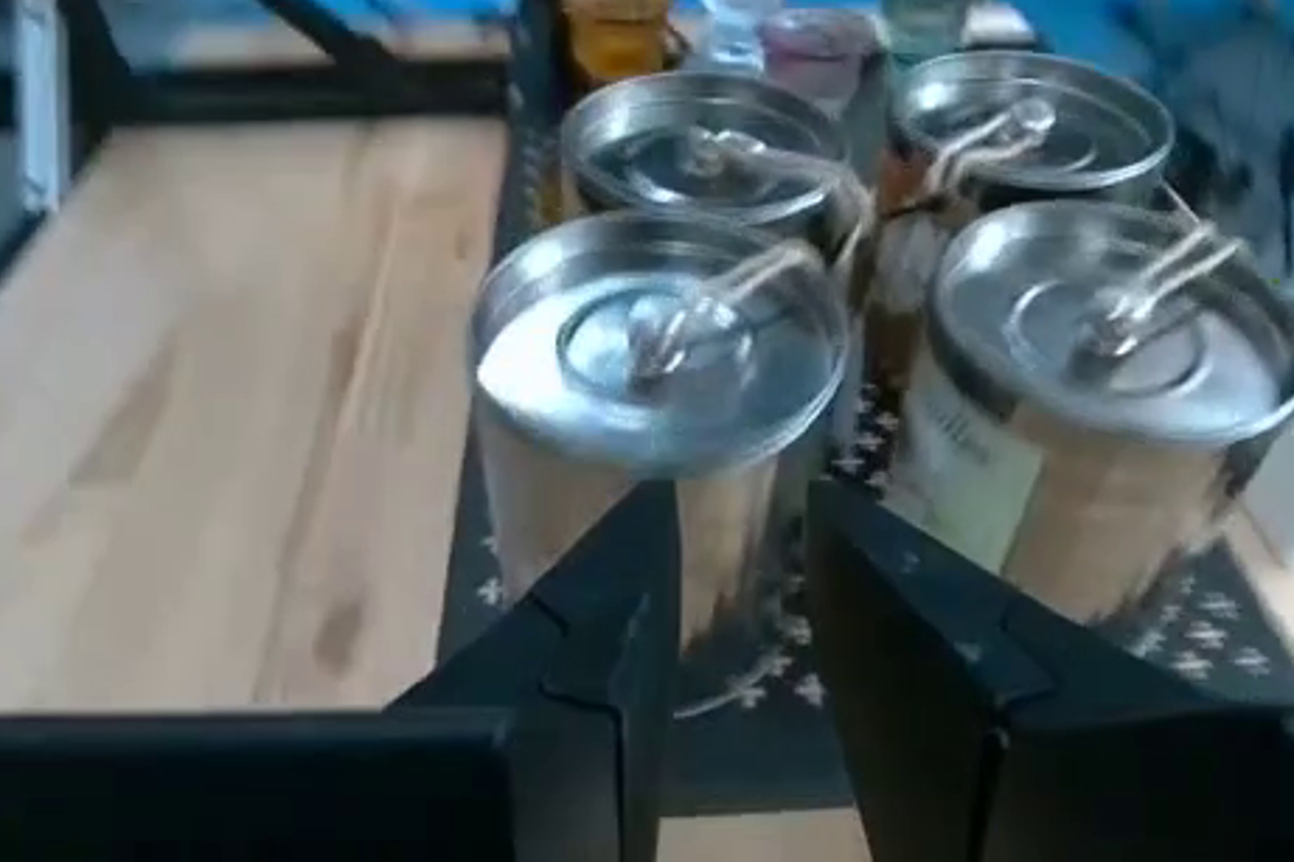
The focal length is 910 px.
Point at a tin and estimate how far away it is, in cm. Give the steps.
Position in the image: (1090, 428)
Edge pixels: (932, 291), (1238, 489)
Size in pixels = sqrt((1238 - 932)^2 + (489 - 291)^2) = 364 px
True size: about 6.8 cm
Depth = focal length * true size / size in pixels = 910 * 6.8 / 364 = 17.0 cm
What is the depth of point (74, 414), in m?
0.466
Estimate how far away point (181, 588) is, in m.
0.393
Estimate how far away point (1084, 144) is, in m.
0.246
